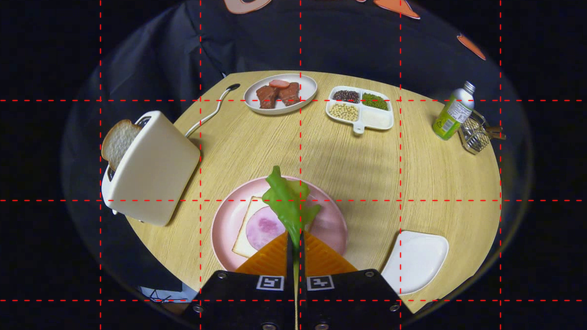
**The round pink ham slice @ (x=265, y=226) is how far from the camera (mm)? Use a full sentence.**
Relative to the camera, the round pink ham slice @ (x=265, y=226) sits at a depth of 211 millimeters.

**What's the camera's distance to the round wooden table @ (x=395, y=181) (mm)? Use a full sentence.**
From the viewpoint of this photo, the round wooden table @ (x=395, y=181) is 248 millimeters away.

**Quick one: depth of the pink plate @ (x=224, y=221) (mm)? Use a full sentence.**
The photo places the pink plate @ (x=224, y=221) at a depth of 227 millimeters.

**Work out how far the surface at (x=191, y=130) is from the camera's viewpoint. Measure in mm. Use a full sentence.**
The camera sees the surface at (x=191, y=130) at a depth of 405 millimeters.

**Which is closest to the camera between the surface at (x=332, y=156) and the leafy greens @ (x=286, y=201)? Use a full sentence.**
Of the surface at (x=332, y=156) and the leafy greens @ (x=286, y=201), the lower depth value goes to the leafy greens @ (x=286, y=201).

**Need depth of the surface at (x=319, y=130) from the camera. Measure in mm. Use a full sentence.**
The z-distance from the camera to the surface at (x=319, y=130) is 337 millimeters.

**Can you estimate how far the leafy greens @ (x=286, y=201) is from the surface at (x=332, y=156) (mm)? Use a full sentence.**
Measured point to point, the surface at (x=332, y=156) and the leafy greens @ (x=286, y=201) are 174 millimeters apart.

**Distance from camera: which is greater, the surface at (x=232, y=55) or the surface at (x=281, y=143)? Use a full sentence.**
Of the pair the surface at (x=232, y=55) and the surface at (x=281, y=143), the one farther out is the surface at (x=232, y=55).

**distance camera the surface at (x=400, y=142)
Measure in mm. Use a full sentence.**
The camera sees the surface at (x=400, y=142) at a depth of 288 millimeters.

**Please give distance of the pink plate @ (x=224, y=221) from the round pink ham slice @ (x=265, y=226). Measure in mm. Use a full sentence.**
The pink plate @ (x=224, y=221) and the round pink ham slice @ (x=265, y=226) are 74 millimeters apart.

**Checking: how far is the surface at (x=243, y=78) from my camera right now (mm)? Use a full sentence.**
The camera's distance to the surface at (x=243, y=78) comes out to 565 millimeters.

